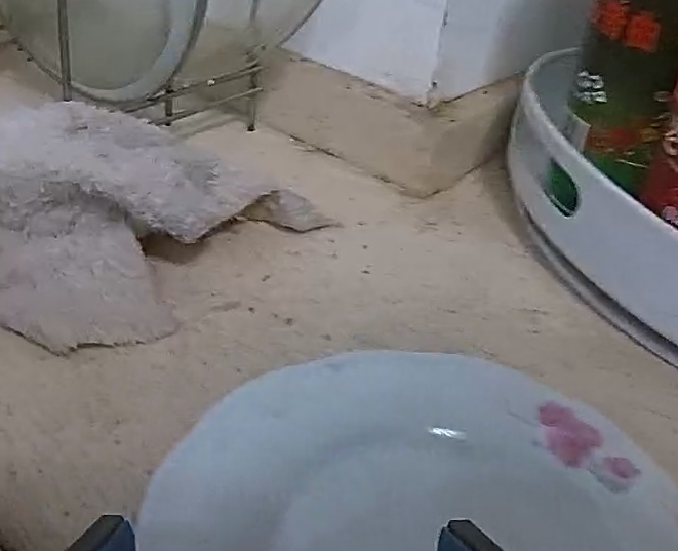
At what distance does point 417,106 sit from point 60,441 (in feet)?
0.808

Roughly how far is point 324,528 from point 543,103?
29.1 centimetres

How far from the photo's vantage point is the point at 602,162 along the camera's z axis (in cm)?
33.4

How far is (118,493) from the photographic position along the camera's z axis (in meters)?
0.222

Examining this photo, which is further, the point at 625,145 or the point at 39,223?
the point at 625,145

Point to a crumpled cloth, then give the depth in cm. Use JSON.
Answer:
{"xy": [69, 220], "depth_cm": 28.0}

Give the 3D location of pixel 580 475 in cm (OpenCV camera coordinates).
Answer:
(8.0, 6.4, 23.6)

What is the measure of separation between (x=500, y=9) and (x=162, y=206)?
225mm

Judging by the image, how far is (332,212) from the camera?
370 mm

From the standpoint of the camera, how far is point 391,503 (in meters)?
0.225

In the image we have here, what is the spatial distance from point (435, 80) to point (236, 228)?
129 millimetres

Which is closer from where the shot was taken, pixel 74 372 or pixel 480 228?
pixel 74 372

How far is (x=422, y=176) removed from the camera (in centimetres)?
39.0

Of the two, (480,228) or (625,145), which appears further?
(480,228)

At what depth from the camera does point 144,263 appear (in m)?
0.290

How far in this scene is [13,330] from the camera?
0.268m

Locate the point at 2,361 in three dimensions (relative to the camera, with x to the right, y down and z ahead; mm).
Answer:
(-122, 30, 258)

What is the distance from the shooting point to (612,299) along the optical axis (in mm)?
327
